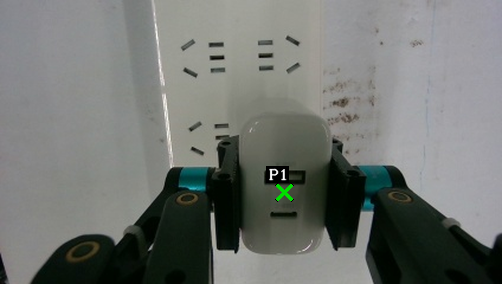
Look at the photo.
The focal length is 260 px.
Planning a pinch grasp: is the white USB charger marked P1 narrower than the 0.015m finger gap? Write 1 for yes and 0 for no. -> 0
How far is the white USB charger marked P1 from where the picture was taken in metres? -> 0.086
